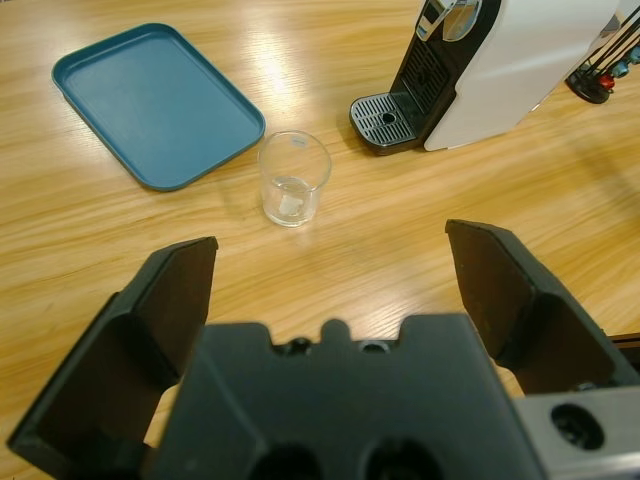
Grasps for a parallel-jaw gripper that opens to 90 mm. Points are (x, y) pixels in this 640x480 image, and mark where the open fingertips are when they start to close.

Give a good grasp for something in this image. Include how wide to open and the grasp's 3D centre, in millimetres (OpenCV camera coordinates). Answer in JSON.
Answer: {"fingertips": [[250, 164], [334, 180]], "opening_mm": 90, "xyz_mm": [-36, -93, 318]}

